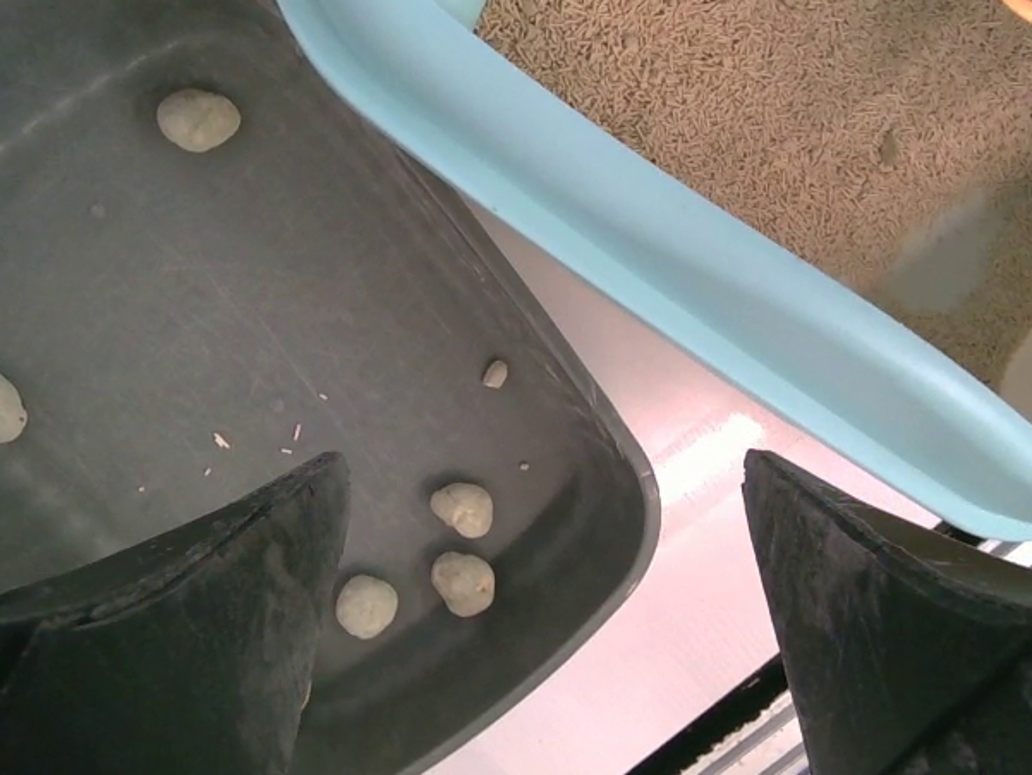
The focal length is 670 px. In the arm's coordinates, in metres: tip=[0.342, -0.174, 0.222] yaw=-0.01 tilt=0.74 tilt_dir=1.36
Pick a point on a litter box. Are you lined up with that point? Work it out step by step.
Litter box: pixel (777, 327)
Spot straight below the gripper: (481, 360)
Gap right in the picture ~ 0.095 m
Gap up in the picture ~ 0.025 m
Picture right, in the arm's axes = (cos(yaw), sin(yaw)) = (cos(-0.01), sin(-0.01)) = (1.000, -0.010)
Picture up, in the arm's axes = (-sin(yaw), cos(yaw)) = (0.010, 1.000)
Move = gap right * picture right + gap up * picture up = 0.095 * (1.000, -0.010) + 0.025 * (0.010, 1.000) = (0.095, 0.024) m
New position = tip + move = (0.342, -0.174) + (0.095, 0.024) = (0.437, -0.150) m
Distance to move = sqrt(0.095**2 + 0.024**2) = 0.098 m
Lined up (within 0.02 m)? 0.098 >= 0.02, so no
